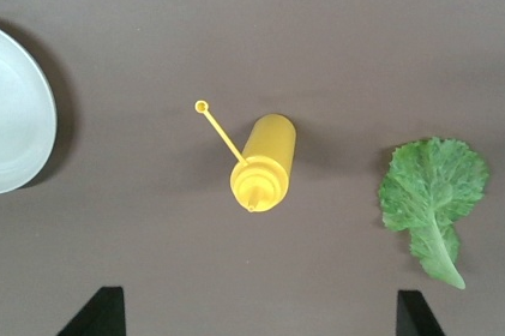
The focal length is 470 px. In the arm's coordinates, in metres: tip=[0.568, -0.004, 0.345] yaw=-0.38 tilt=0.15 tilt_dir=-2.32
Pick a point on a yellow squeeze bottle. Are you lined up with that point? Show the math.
Yellow squeeze bottle: at (264, 160)
Where the gripper would land: (299, 106)
Gap right in the picture ≈ -0.023 m
Gap up in the picture ≈ -0.017 m
Picture right, in the arm's axes = (cos(yaw), sin(yaw)) = (cos(-0.38), sin(-0.38)) = (0.929, -0.371)
Picture up, in the arm's axes = (-sin(yaw), cos(yaw)) = (0.371, 0.929)
Move = gap right × picture right + gap up × picture up = -0.023 × (0.929, -0.371) + (-0.017) × (0.371, 0.929) = (-0.028, -0.007) m
New position = tip + move = (0.568, -0.004) + (-0.028, -0.007) = (0.540, -0.011) m
Distance to move = √((-0.028)² + (-0.007)²) = 0.029 m
Lined up (within 0.02 m)? 0.029 ≥ 0.02, so no
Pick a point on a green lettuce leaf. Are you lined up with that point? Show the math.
Green lettuce leaf: at (431, 196)
Where the gripper would land: (299, 106)
Gap right in the picture ≈ 0.140 m
Gap up in the picture ≈ -0.095 m
Picture right, in the arm's axes = (cos(yaw), sin(yaw)) = (cos(-0.38), sin(-0.38)) = (0.929, -0.371)
Picture up, in the arm's axes = (-sin(yaw), cos(yaw)) = (0.371, 0.929)
Move = gap right × picture right + gap up × picture up = 0.140 × (0.929, -0.371) + (-0.095) × (0.371, 0.929) = (0.095, -0.140) m
New position = tip + move = (0.568, -0.004) + (0.095, -0.140) = (0.663, -0.144) m
Distance to move = √(0.095² + (-0.140)²) = 0.169 m
Lined up (within 0.02 m)? 0.169 ≥ 0.02, so no
